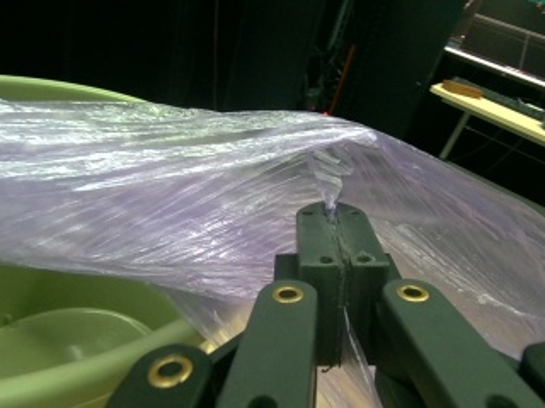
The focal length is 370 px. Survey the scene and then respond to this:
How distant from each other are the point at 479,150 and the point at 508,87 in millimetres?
345

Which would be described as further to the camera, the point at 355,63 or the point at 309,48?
the point at 355,63

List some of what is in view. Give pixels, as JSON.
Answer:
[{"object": "bag", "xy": [191, 221]}]

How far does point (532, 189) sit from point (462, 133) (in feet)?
1.423

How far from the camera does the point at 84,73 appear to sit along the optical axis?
1.319 metres

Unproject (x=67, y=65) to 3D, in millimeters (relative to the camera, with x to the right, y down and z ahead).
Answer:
(-680, -462, 1270)

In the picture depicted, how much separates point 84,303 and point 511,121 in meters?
1.418

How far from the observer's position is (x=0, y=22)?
109.4cm

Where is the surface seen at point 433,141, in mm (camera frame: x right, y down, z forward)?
(795, -307, 1777)

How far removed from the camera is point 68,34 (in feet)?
4.005

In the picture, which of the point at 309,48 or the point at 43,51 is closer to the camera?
the point at 43,51

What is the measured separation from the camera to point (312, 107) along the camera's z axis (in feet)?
6.463

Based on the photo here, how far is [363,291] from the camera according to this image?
7.5 cm

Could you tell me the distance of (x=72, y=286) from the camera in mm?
325

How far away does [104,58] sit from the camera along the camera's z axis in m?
1.335

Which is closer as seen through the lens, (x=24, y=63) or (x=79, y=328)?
(x=79, y=328)

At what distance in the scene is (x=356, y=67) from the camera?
6.269 ft

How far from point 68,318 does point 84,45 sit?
1223mm
